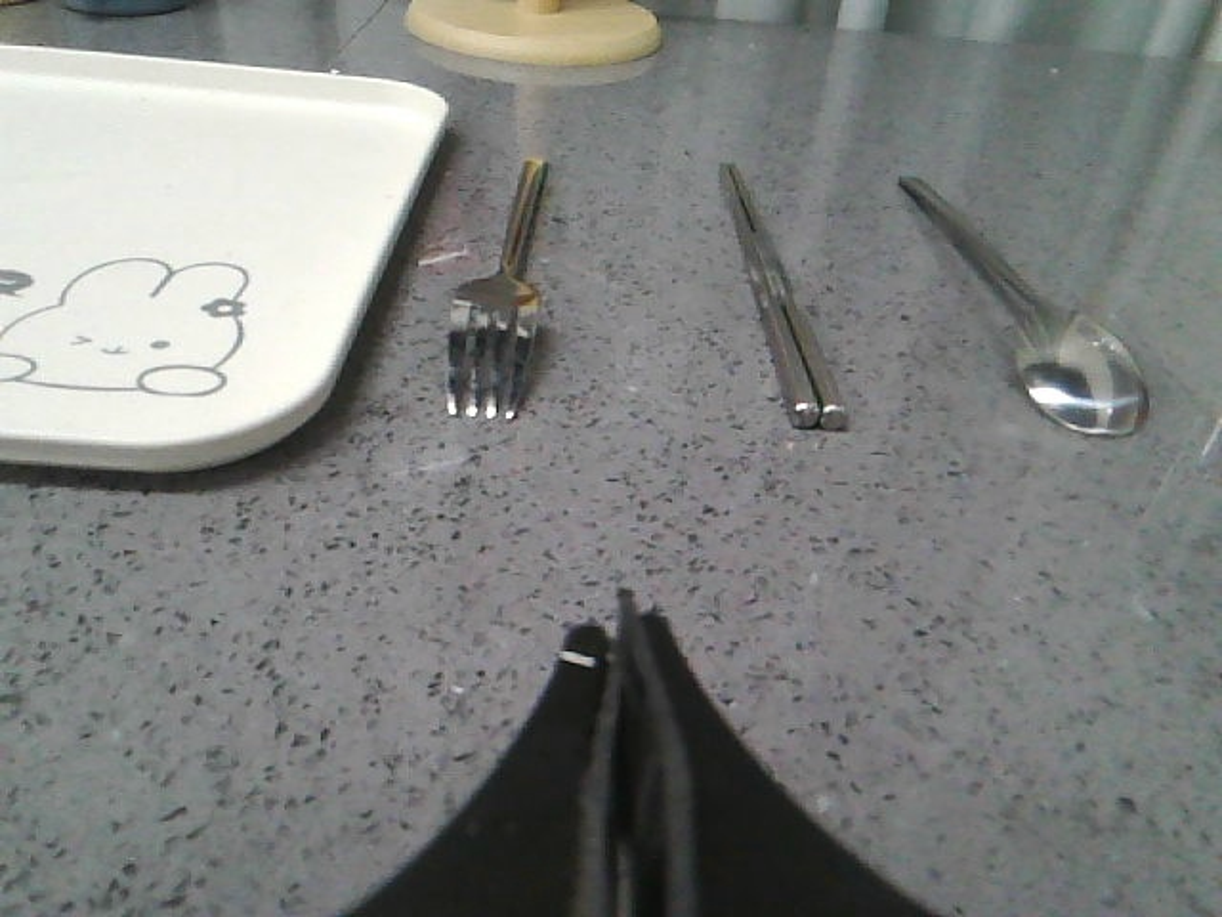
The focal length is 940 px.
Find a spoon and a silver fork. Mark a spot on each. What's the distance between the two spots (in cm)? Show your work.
Spoon: pixel (1041, 325), depth ≈ 29.6 cm
Silver fork: pixel (499, 308), depth ≈ 25.4 cm
Gap in the image plane ≈ 16.5 cm
Depth gap = 29.6 − 25.4 = 4.2 cm
Total distance = √(gap in the image plane² + depth gap²) = √(16.5² + 4.2²) = 17.0 cm
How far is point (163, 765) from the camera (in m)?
0.15
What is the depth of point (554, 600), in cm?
18.8
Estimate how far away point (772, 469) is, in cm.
22.9
